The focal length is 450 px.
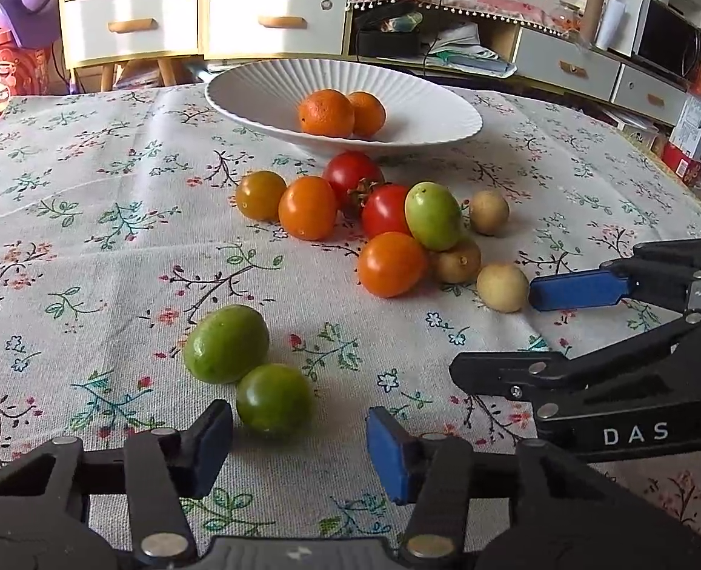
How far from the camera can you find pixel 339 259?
0.237 m

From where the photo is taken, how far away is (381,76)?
0.397 metres

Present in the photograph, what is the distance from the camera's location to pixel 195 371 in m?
0.158

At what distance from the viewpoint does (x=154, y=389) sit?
6.38 inches

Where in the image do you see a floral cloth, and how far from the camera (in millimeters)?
[39,258], 206 millimeters

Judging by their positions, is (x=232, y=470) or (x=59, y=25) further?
(x=59, y=25)

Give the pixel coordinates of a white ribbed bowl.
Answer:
[251,96]

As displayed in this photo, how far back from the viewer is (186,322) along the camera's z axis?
0.192 meters

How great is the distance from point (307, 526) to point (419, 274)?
0.126m

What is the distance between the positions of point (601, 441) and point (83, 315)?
21.1cm

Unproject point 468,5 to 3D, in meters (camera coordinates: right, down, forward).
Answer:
(0.363, -0.811, 1.103)

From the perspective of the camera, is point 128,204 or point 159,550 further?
point 128,204

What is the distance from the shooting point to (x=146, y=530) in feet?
0.193

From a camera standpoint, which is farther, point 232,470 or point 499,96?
point 499,96

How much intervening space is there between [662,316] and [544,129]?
11.64 inches

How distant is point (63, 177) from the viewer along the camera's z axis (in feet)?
0.871

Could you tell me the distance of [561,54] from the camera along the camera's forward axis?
122.9 centimetres

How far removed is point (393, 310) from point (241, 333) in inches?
3.15

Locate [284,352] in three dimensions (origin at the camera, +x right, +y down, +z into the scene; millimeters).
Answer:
(-28, 28, 187)
